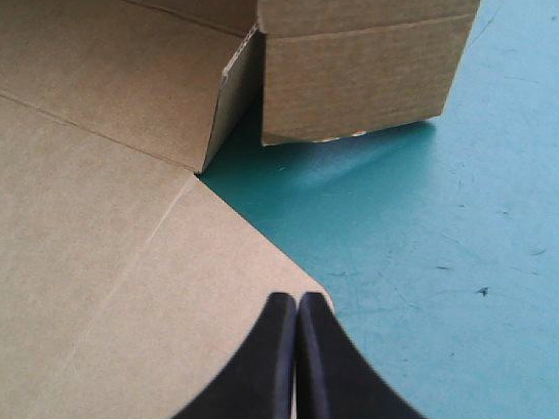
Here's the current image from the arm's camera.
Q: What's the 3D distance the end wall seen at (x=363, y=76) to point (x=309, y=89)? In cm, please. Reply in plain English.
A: They're about 2.5 centimetres apart.
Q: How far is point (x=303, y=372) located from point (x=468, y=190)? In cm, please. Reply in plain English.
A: 18.1 centimetres or so.
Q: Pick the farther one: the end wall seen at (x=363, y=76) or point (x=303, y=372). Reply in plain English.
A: That's the end wall seen at (x=363, y=76).
